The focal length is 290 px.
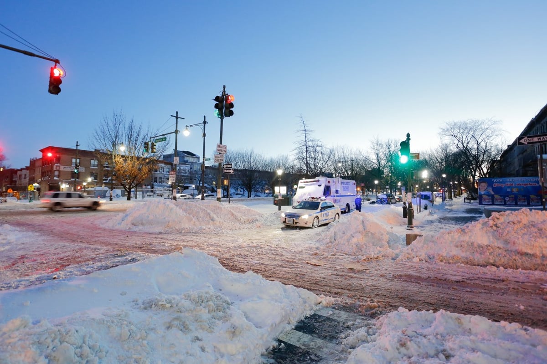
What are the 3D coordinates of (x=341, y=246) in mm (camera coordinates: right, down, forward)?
(2282, 2168, 9711)

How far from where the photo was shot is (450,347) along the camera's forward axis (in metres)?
3.28

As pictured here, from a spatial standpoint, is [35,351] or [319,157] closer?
[35,351]

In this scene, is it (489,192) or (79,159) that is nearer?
(489,192)

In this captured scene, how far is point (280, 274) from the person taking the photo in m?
6.80

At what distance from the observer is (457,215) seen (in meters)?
23.4

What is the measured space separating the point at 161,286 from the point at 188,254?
5.54 ft

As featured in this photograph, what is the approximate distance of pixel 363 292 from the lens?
5.61m

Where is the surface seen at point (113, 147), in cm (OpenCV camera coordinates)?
(-1984, -423, 3591)

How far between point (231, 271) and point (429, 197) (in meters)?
36.8

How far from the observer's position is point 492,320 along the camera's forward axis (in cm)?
423

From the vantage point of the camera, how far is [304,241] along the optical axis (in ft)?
37.1

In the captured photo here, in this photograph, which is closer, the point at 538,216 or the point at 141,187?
the point at 538,216

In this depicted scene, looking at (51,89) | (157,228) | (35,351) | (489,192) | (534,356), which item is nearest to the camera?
(35,351)

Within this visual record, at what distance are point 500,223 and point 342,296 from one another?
5895mm

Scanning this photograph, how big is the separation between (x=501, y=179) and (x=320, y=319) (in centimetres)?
3245

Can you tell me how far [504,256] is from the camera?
23.9 ft

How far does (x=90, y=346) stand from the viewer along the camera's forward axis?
2.76m

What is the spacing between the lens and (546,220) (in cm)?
775

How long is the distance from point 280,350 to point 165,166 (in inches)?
3190

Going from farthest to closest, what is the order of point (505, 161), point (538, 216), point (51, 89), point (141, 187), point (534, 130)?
1. point (505, 161)
2. point (141, 187)
3. point (534, 130)
4. point (51, 89)
5. point (538, 216)

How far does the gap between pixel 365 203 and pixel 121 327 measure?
44.5 meters

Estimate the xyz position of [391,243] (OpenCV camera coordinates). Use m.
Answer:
(4.10, 2.11, 10.04)
